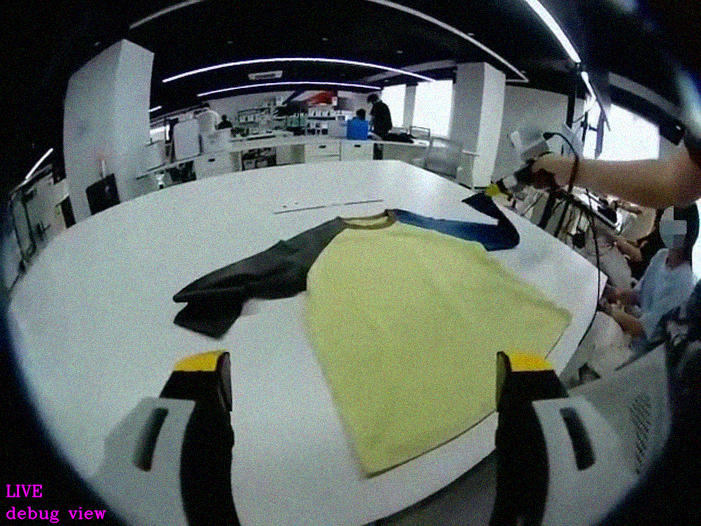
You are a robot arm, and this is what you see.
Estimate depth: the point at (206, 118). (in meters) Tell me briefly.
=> Maybe 2.75 m.
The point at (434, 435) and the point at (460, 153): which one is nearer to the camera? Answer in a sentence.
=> The closer one is the point at (434, 435).
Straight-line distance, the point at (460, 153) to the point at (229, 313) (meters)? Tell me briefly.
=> Just about 3.01 m.
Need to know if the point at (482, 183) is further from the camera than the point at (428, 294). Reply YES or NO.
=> YES
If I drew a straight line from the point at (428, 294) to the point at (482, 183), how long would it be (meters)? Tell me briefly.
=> Straight line: 4.68 m.
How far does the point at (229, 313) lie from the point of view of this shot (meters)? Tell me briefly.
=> Somewhere near 0.25 m.
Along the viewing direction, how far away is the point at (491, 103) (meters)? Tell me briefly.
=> Close to 3.13 m.
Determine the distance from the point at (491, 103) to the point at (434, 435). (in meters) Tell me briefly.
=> Roughly 4.92 m.
